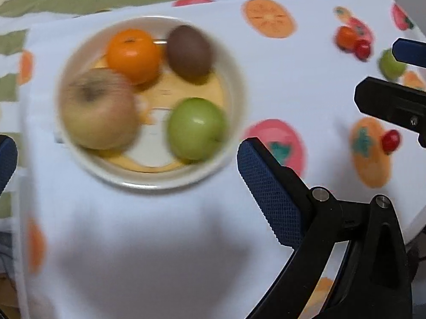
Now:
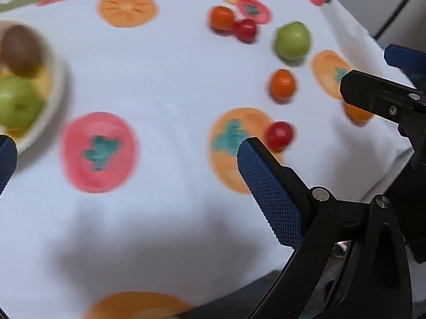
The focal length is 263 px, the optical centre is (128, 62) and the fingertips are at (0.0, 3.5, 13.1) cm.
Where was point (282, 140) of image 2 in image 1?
[395, 144]
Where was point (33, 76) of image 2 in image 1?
[204, 82]
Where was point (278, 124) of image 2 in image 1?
[392, 131]
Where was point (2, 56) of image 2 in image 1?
[166, 58]
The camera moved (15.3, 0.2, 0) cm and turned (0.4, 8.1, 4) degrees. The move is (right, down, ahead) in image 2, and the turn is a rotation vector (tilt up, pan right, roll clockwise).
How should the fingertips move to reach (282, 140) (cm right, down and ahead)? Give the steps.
Match in image 1: (395, 144)
Lens distortion: too large to triangulate
Depth ~ 22.6 cm
Right of the camera ~ 15.7 cm
Down from the camera ~ 8.0 cm
Offset = (right, down, depth) - fingertips = (15.7, 8.0, 22.6) - (0.0, 3.5, 13.1) = (15.7, 4.5, 9.5) cm
Is that point where the fingertips would close? no
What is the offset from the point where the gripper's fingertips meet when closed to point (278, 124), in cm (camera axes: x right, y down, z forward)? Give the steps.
Match in image 1: (392, 131)
Lens distortion: too large to triangulate
Depth ~ 23.5 cm
Right of the camera ~ 15.5 cm
Down from the camera ~ 6.4 cm
Offset = (right, down, depth) - fingertips = (15.5, 6.4, 23.5) - (0.0, 3.5, 13.1) = (15.5, 2.9, 10.4) cm
Is that point where the fingertips would close? no
